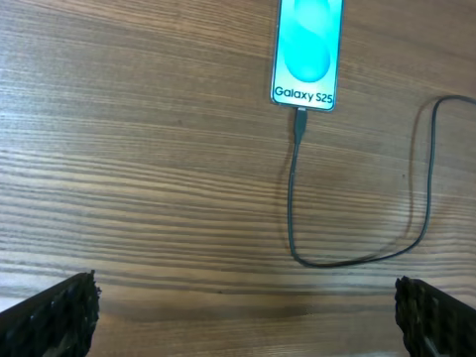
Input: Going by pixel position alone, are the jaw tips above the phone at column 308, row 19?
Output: No.
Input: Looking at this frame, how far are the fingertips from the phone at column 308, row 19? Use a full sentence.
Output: Measured at the fingertips, my distance to the phone at column 308, row 19 is 0.308 meters.
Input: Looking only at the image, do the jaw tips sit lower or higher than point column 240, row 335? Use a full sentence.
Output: The jaw tips are higher in the image.
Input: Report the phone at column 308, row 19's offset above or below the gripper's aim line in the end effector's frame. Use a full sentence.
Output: The up/down move of the end effector in its own frame that lines it up with the phone at column 308, row 19 is 0.075 meters up.
